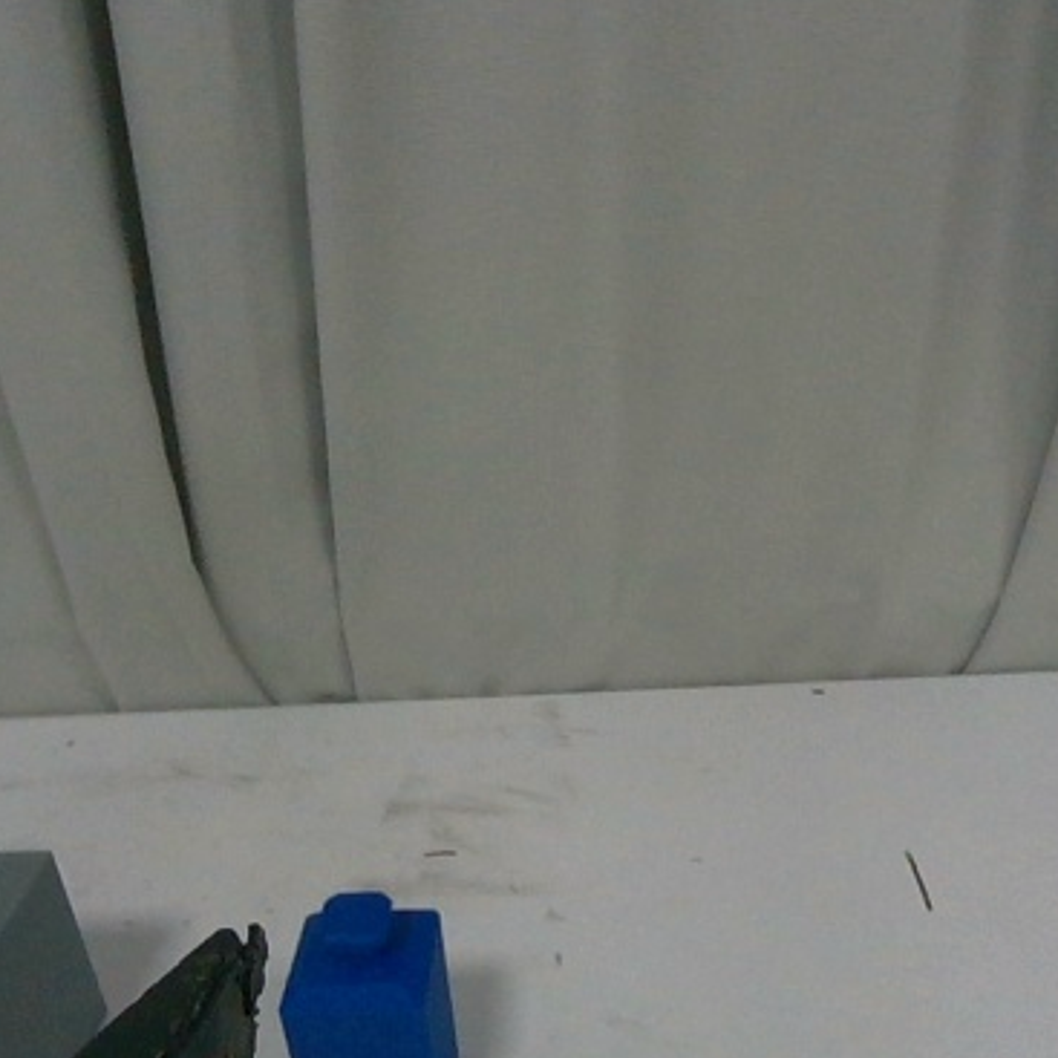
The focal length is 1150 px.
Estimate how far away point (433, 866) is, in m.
0.512
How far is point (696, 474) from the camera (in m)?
0.541
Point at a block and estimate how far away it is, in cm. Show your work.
Pixel: (367, 1010)
Opposite edges: (285, 1034), (451, 1016)
Apparent span = √((451 − 285)² + (1034 − 1016)²) = 167 px
Real span ≈ 5.2 cm
Distance = focal length × real span ÷ apparent span = 1150 × 5.2 ÷ 167 = 35.8 cm
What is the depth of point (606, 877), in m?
0.501
